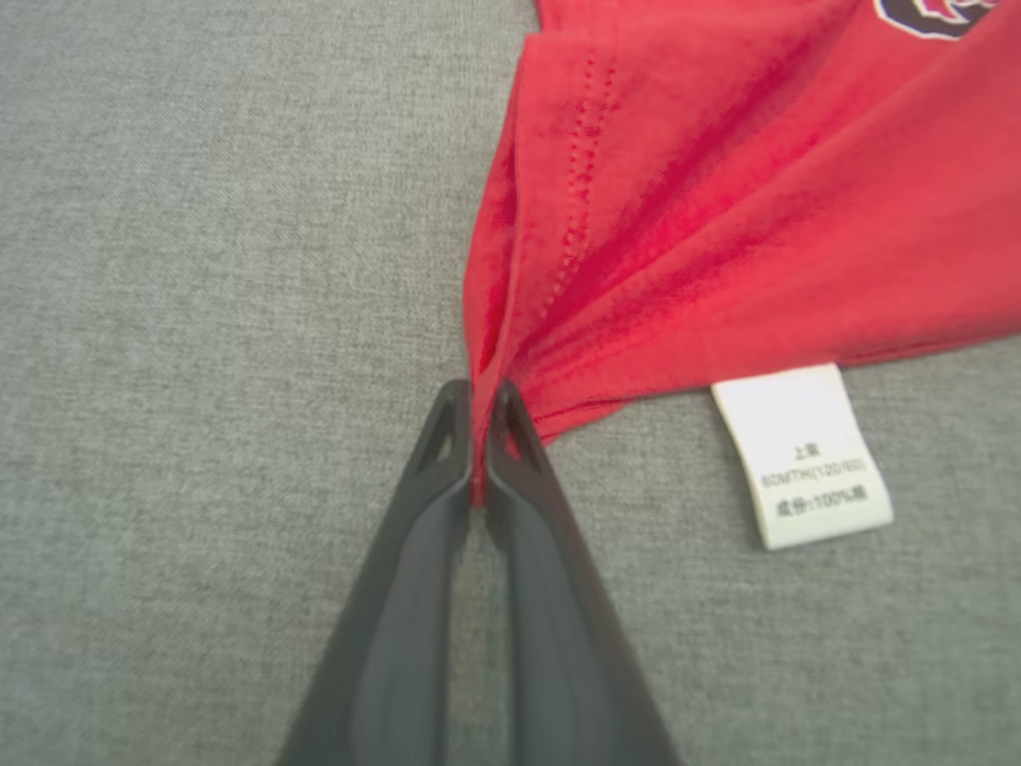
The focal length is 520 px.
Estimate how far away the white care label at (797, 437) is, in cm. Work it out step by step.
Real span ≈ 3.2 cm
Edges: (776, 374), (832, 537)
Apparent span = √((832 − 776)² + (537 − 374)²) = 172 px
Distance from the camera = focal length × real span / apparent span = 520 × 3.2 / 172 = 9.7 cm
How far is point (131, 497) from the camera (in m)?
0.095
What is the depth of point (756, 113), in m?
0.129
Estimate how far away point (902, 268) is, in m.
0.114
